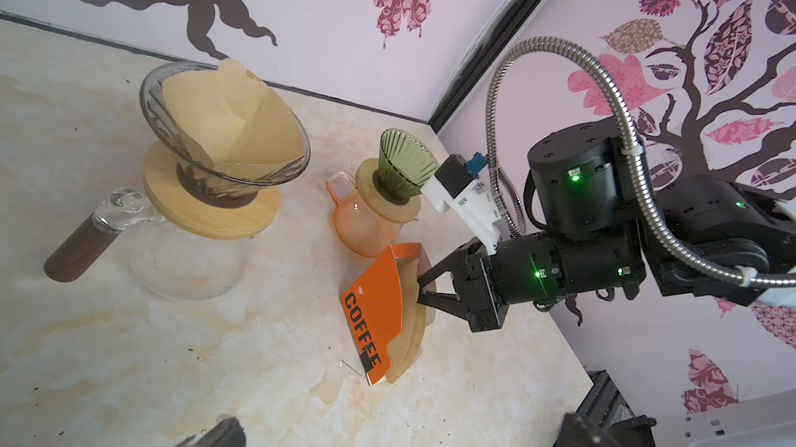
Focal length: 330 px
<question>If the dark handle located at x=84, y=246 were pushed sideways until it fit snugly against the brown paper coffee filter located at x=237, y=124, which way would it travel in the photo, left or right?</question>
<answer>Right.</answer>
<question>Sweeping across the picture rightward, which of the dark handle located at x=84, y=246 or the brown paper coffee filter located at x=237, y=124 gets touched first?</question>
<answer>The dark handle.</answer>
